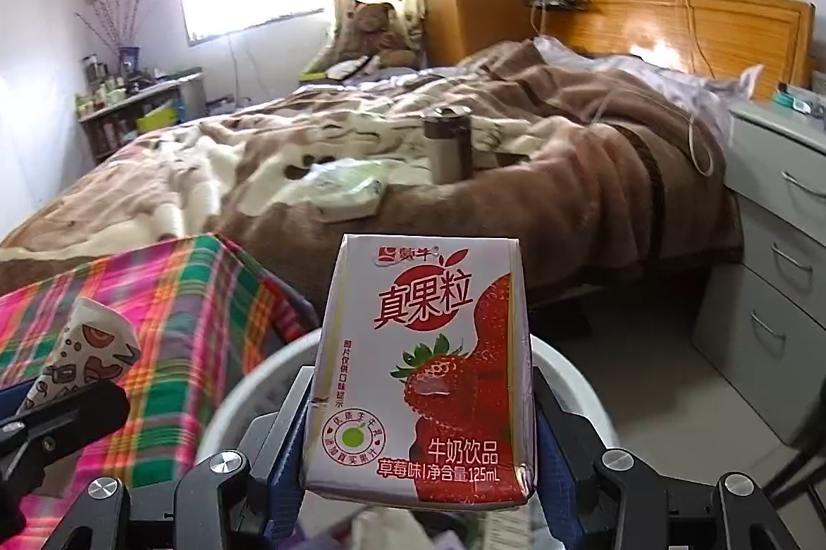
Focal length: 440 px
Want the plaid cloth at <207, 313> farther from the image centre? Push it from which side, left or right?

right

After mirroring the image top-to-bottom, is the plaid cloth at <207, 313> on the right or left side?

left

